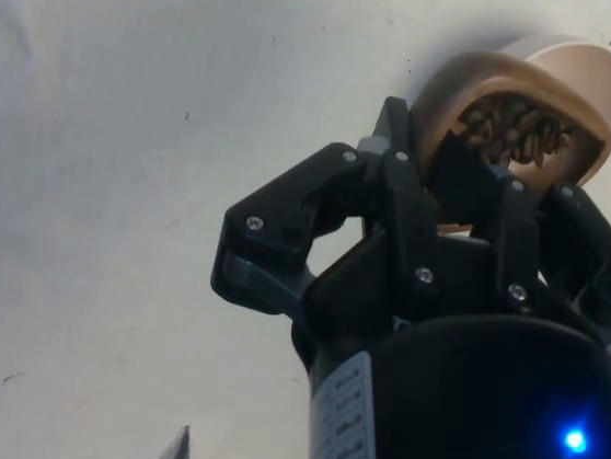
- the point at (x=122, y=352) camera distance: 523 mm
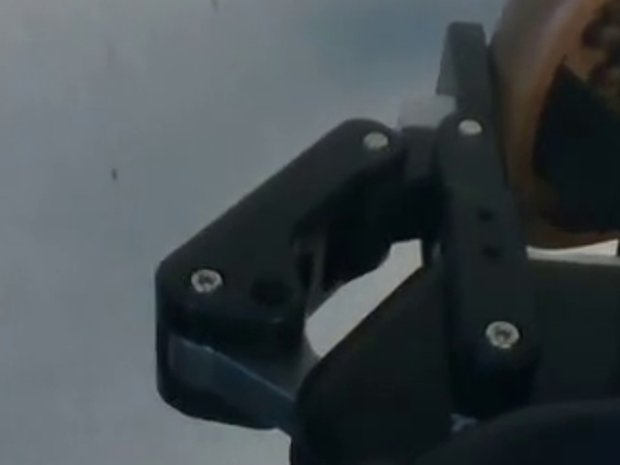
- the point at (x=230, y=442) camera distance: 464 mm
